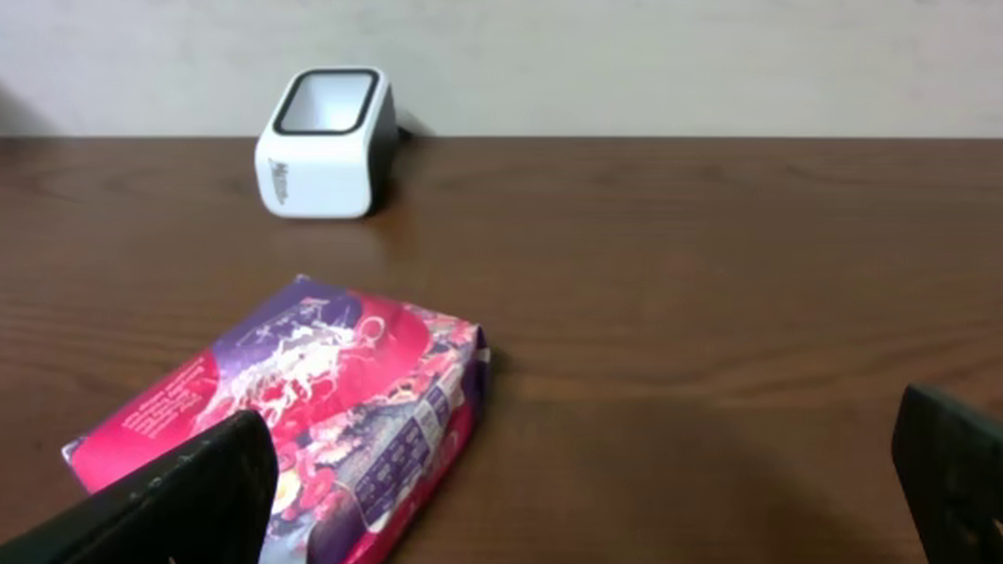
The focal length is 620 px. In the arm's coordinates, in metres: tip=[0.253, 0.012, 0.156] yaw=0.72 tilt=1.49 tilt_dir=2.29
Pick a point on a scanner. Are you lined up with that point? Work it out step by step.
Scanner: pixel (323, 145)
Spot straight below the gripper: below the image
Error right in the image ≈ -0.183 m
Error up in the image ≈ 0.356 m
Image right, in the arm's axes = (cos(yaw), sin(yaw)) = (cos(0.72), sin(0.72)) = (0.752, 0.659)
Image up, in the arm's axes = (-sin(yaw), cos(yaw)) = (-0.659, 0.752)
Move = error right * image right + error up * image up = -0.183 * (0.752, 0.659) + 0.356 * (-0.659, 0.752) = (-0.372, 0.147) m
New position = tip + move = (0.253, 0.012) + (-0.372, 0.147) = (-0.119, 0.159) m
Distance to move = sqrt((-0.372)^2 + 0.147^2) = 0.400 m
Lined up (within 0.02 m)? 0.400 >= 0.02, so no
